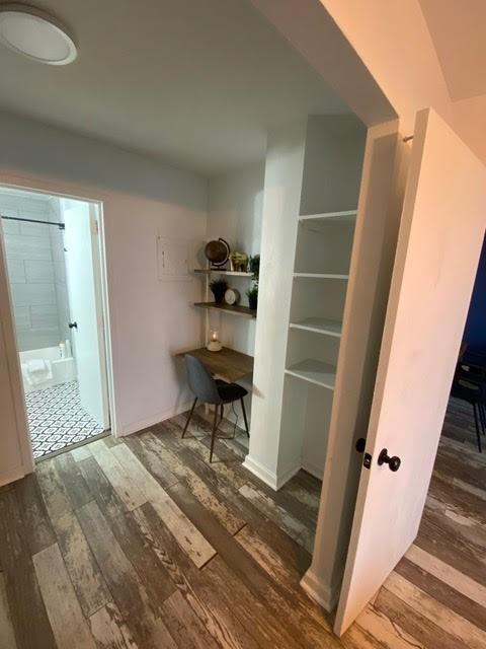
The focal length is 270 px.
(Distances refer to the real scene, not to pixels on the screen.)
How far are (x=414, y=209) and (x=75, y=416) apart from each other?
3.21 m

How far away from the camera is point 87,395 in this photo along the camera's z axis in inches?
108

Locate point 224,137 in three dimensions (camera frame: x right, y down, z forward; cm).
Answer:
(-12, -123, 181)

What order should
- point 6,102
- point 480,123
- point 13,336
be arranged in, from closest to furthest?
point 480,123, point 6,102, point 13,336

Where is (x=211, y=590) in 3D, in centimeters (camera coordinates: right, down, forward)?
(-16, 130, 134)

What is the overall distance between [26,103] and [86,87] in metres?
0.45

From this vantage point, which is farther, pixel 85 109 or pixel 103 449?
pixel 103 449

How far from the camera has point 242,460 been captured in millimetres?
2256

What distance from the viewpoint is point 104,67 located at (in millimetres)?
1179

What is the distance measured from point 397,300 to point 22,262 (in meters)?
4.04

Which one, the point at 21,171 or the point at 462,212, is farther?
the point at 21,171

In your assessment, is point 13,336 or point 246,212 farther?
point 246,212

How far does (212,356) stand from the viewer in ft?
8.43

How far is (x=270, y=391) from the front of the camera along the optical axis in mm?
1947

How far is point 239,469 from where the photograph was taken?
2.16 metres

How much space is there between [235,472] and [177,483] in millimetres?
437

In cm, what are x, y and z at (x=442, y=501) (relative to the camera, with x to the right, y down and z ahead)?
(142, 125, 195)

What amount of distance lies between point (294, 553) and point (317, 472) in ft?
2.21

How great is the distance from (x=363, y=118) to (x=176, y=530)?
85.9 inches

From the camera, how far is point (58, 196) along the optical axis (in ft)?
6.13

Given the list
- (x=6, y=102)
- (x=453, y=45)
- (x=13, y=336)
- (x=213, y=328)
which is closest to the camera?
(x=453, y=45)

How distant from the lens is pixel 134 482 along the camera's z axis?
1986 mm

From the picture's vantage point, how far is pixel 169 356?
2693 millimetres
